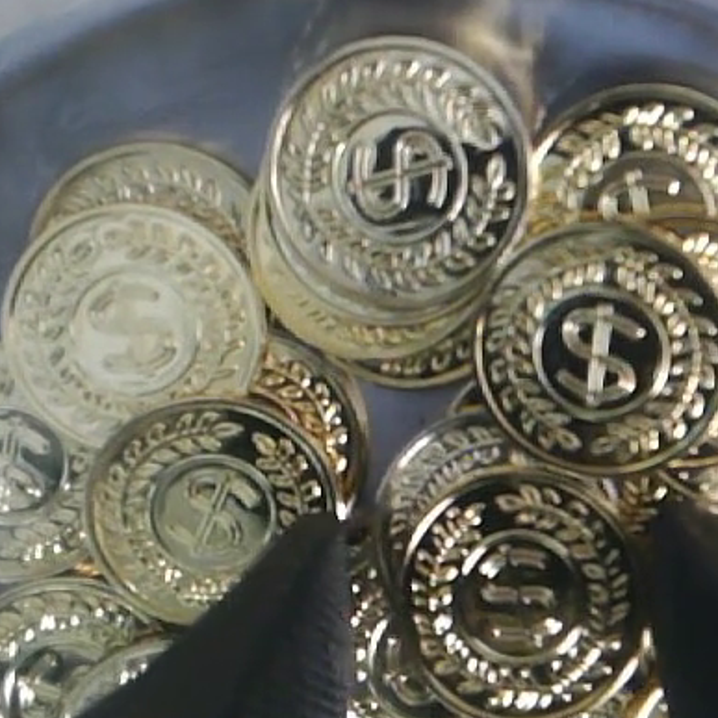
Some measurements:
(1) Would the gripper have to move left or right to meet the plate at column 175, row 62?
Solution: Left.
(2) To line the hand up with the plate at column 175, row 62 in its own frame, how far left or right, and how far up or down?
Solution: 0.042 meters left / 0.063 meters up.
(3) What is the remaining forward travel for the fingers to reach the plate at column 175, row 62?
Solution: About 0.024 meters.
